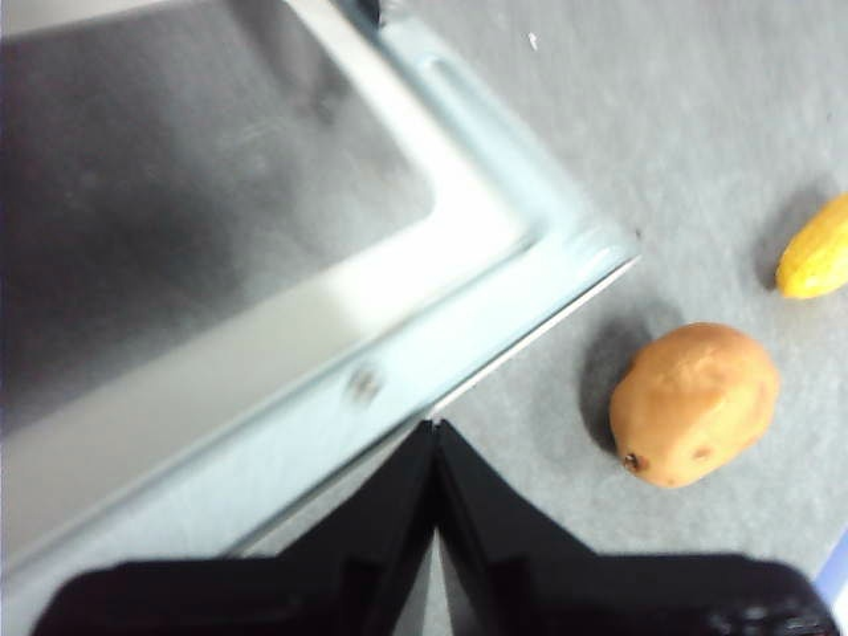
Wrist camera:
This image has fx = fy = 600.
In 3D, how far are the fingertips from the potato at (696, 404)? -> around 0.18 m
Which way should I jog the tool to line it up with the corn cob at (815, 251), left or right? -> right
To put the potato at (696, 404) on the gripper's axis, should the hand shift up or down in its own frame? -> down
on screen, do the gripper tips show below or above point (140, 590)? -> above
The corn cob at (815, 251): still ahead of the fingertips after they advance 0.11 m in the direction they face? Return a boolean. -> true
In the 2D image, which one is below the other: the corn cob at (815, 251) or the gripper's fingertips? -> the gripper's fingertips
